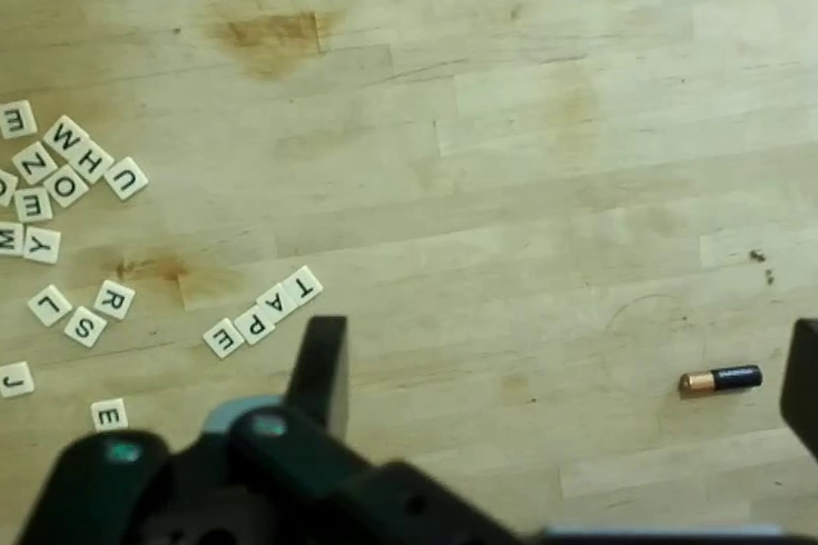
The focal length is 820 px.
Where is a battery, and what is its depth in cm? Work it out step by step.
Pixel: (720, 380)
Edges: (678, 386), (761, 375)
Size in the image = √((761 - 678)² + (386 - 375)²) = 84 px
True size ≈ 5.3 cm
Distance = focal length · true size / size in the image = 820 · 5.3 / 84 = 51.7 cm
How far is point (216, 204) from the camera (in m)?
0.483
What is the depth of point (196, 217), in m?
0.483
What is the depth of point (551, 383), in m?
0.523
